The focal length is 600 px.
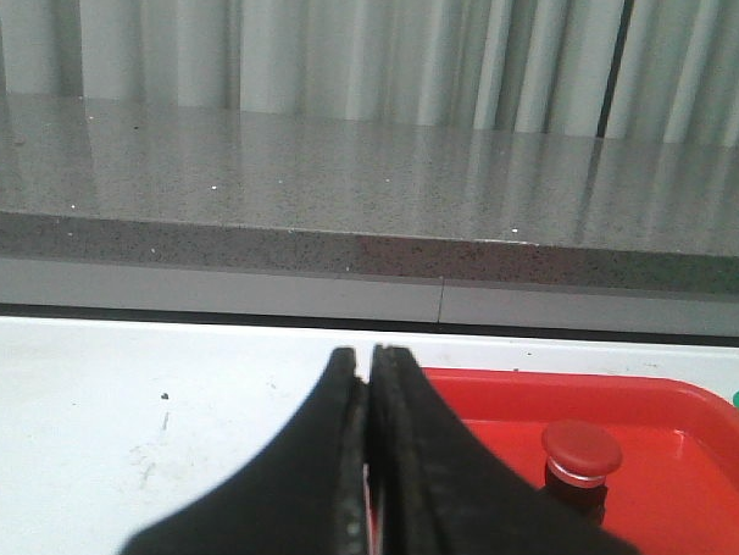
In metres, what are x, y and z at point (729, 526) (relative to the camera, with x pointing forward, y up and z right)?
(0.358, -0.146, 0.212)

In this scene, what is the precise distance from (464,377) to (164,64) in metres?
0.898

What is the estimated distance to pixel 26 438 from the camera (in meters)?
0.393

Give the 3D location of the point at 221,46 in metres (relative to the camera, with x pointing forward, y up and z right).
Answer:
(1.083, 0.421, -0.270)

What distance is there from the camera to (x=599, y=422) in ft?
1.455

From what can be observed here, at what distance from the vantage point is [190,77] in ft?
3.556

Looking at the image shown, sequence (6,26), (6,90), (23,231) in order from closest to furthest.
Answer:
(23,231) < (6,26) < (6,90)

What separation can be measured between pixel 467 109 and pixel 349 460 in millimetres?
1125

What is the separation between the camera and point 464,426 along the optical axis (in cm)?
8.9

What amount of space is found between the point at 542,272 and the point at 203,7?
2.671 ft

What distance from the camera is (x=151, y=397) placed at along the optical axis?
1.451 ft

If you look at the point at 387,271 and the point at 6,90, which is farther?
the point at 6,90

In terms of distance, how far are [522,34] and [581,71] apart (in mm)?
130

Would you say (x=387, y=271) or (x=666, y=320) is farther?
(x=666, y=320)

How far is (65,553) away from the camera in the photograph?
31.4cm

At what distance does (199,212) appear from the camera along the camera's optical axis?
21.17 inches

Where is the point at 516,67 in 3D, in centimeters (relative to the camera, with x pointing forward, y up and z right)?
(111.4, 39.5, 27.7)

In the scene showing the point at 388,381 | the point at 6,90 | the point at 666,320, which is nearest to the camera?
the point at 388,381

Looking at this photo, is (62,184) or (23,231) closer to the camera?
(23,231)

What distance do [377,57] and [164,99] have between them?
15.79 inches

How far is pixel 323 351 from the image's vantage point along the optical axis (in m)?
0.517

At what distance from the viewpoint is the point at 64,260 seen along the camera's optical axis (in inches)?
20.68

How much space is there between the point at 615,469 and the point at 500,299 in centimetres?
27.5
